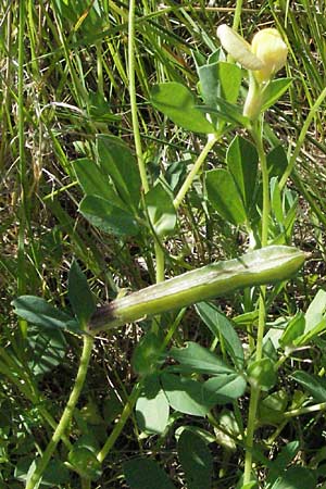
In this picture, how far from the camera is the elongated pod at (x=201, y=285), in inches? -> 13.1 in
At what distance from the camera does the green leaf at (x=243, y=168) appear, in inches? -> 14.3 in
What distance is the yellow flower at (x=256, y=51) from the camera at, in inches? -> 12.6 in
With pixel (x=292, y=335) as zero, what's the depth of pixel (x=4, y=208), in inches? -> 2.6 in
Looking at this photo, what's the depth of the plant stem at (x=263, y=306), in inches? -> 13.9 in
